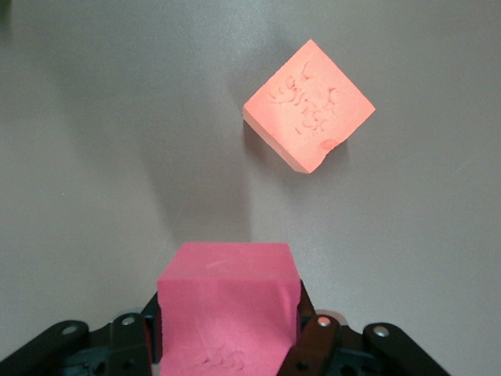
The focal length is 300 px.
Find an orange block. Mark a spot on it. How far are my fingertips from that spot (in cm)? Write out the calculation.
Where the fingertips would meet: pixel (233, 306), depth ≈ 16.4 cm
Orange block: pixel (309, 106), depth ≈ 19.3 cm
Ahead = object depth − fingertip depth = 19.3 − 16.4 = 2.9 cm
Right of the fingertips ≈ 4.6 cm
Down from the fingertips ≈ -11.6 cm
Distance = √(ahead² + right² + down²) = √(2.9² + 4.6² + (-11.6)²) = 12.8 cm
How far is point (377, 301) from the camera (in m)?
0.270
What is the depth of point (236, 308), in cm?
12.2
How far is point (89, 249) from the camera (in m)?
0.256
